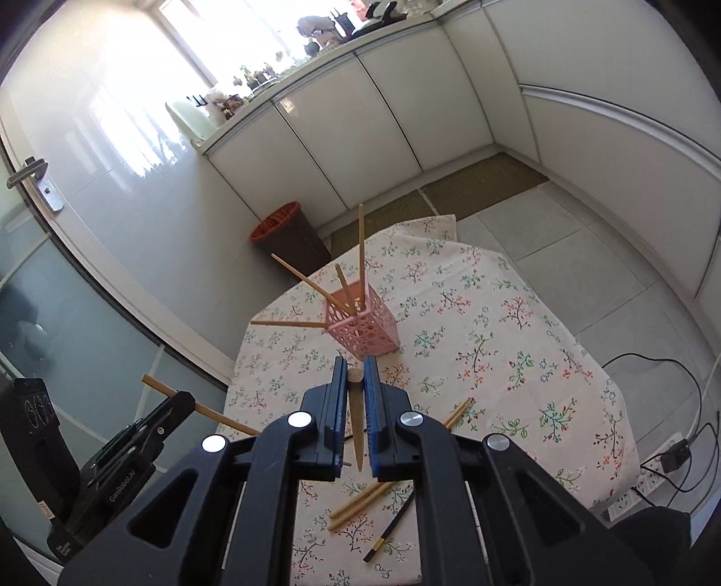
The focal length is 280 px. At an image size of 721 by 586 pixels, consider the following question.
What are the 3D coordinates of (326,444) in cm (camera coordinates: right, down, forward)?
(-0.8, 4.1, 7.0)

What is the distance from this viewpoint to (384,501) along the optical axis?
26.9 cm

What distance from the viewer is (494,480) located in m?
0.05

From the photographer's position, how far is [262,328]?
2.176 ft

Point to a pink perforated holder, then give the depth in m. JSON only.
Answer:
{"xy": [365, 326], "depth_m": 0.376}

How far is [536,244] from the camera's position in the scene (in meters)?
0.70

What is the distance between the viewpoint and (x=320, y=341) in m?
0.53

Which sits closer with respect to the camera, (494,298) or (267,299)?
(494,298)

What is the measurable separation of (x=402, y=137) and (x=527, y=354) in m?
1.09

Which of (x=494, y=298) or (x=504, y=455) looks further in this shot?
(x=494, y=298)

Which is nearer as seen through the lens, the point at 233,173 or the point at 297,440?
the point at 297,440

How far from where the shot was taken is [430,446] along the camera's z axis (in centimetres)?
6.5

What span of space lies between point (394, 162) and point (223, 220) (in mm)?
789

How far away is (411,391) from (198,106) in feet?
5.43

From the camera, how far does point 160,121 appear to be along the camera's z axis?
774mm

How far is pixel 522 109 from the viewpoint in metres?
0.67

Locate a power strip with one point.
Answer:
[650,478]

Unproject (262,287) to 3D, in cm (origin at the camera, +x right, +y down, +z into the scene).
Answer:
(-39.0, -4.4, 112.0)

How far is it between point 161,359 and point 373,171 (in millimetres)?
1111
